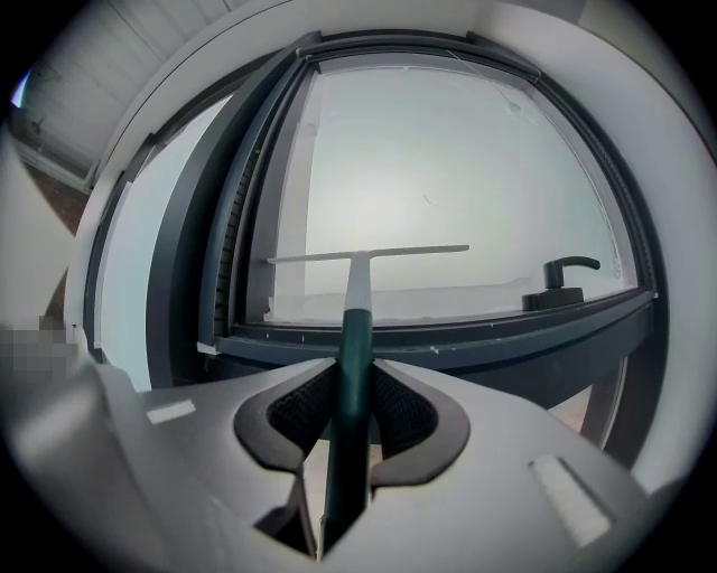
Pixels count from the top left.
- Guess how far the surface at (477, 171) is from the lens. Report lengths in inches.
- 8.3in
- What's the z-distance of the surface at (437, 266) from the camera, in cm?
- 19.8cm
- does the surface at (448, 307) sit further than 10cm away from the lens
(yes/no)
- yes
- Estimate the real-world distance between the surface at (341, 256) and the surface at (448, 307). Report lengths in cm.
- 14.5cm
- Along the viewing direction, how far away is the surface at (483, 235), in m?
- 0.196m
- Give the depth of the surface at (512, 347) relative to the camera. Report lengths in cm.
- 10.9cm
